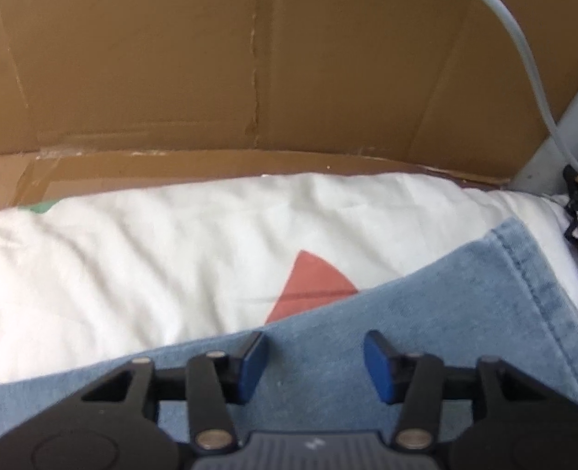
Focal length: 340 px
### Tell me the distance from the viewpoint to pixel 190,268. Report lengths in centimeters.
about 17.4 cm

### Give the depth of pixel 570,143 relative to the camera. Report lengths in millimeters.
about 193 mm

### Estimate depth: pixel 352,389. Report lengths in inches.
about 5.2 in

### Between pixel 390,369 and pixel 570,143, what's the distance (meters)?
about 0.239 m

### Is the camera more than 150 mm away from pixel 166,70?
yep

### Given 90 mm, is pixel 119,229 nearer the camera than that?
nope

